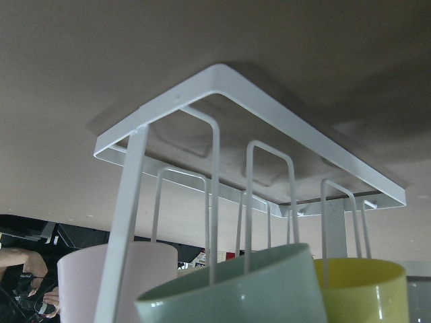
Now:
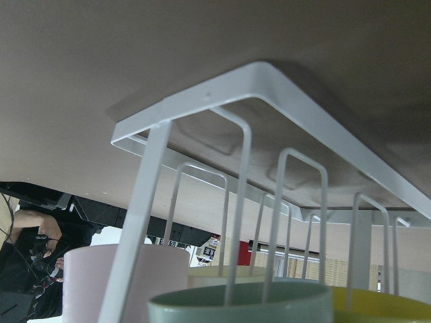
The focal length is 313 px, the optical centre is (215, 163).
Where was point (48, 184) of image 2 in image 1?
[31, 213]
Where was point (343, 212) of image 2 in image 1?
[317, 204]
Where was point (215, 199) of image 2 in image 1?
[199, 207]
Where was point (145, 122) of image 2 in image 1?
[124, 130]
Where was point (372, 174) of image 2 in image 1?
[330, 157]
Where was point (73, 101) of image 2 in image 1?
[55, 119]
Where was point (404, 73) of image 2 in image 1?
[335, 63]
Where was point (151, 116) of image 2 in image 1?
[129, 124]
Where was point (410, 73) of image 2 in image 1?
[339, 62]
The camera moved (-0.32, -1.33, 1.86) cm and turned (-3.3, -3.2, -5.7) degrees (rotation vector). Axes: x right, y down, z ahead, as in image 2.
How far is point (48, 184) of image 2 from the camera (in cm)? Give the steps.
In image 1: (31, 213)
Lens distortion: small
Corrected for the turn = (31, 213) rotated by (3.3, 3.2, 5.7) degrees = (52, 177)
Parallax in y = 177 − 184 = -7 px, too small to triangulate
Depth by eye ≈ 60.5 cm
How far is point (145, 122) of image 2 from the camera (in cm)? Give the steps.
In image 1: (124, 130)
Lens distortion: small
Corrected for the turn = (124, 130) rotated by (3.3, 3.2, 5.7) degrees = (147, 104)
Parallax in y = 104 − 122 = -18 px
Pixels from centre = 104 − 163 = -59 px
Depth = (focal length × move down − pixels from centre × move ahead) ÷ parallax = (313 × (-1.33) − (-59) × 1.86) ÷ (-18) = (-416.29 − (-109.74)) ÷ (-18) = -306.55 ÷ (-18) = 17.0 cm
